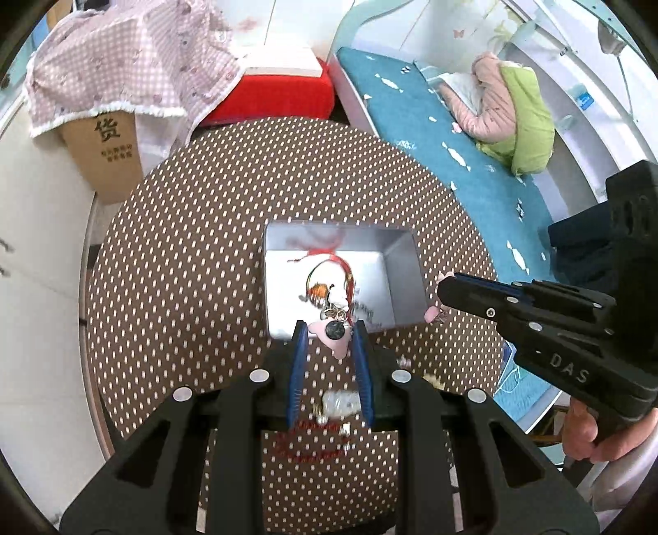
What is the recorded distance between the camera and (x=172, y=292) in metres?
0.22

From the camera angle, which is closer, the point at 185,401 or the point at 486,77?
the point at 185,401

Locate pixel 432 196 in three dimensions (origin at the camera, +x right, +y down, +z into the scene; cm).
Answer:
(16.1, -10.7, 35.8)

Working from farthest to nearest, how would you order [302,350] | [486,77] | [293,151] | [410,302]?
1. [486,77]
2. [293,151]
3. [410,302]
4. [302,350]

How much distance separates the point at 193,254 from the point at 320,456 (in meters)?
0.24

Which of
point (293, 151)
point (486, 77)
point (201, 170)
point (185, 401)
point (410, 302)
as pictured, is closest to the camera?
point (185, 401)

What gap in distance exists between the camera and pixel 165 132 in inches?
24.46

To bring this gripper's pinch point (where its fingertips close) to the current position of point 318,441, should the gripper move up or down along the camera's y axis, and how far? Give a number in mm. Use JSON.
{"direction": "down", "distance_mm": 139}

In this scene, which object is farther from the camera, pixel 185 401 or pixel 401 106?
pixel 401 106

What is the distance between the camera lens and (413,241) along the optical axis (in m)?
0.23

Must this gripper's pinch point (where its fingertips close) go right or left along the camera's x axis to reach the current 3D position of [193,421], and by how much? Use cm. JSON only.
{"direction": "left", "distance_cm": 4.1}

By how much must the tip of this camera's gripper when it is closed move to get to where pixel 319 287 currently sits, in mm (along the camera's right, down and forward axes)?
(-9, -14, 120)

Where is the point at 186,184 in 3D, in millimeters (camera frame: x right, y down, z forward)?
(-172, -97, 256)

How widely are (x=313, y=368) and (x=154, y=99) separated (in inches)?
29.75

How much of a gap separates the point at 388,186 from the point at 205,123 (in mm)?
1123

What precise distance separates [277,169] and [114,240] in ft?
0.72

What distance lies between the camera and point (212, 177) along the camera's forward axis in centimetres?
26.9

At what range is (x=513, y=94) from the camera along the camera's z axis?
0.74 meters

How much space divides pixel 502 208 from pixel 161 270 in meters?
1.17

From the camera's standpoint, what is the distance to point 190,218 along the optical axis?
0.806ft

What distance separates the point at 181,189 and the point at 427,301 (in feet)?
0.97

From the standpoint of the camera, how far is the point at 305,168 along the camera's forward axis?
308 millimetres

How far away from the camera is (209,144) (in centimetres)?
28.3

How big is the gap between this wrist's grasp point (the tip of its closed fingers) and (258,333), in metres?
0.12

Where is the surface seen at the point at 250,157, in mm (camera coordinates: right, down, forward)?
(-102, -140, 293)

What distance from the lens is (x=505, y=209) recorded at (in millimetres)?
895
